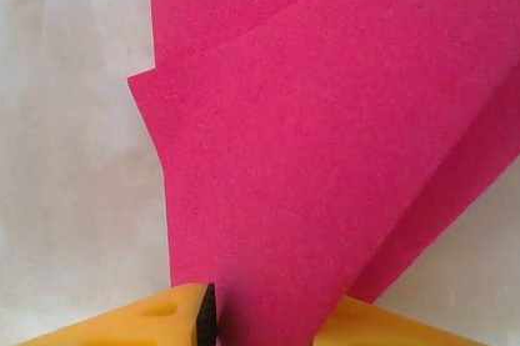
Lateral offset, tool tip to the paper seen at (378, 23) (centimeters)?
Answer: 2.2 centimeters right
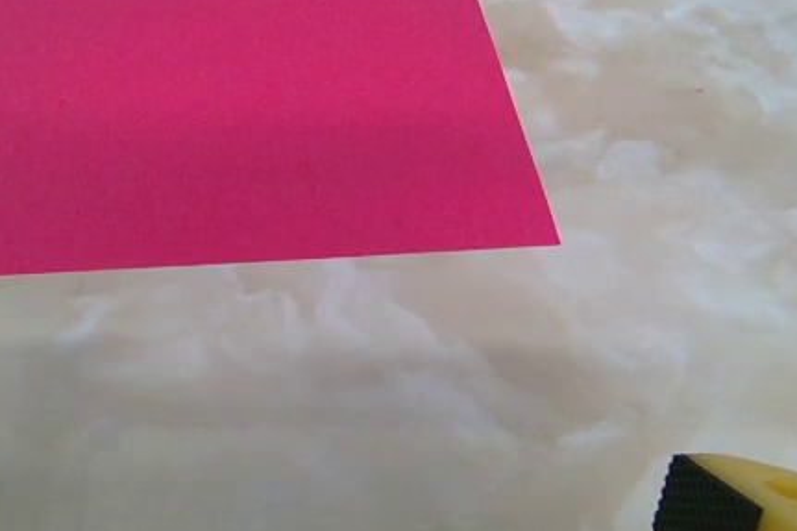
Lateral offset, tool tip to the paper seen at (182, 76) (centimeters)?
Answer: 3.9 centimeters left
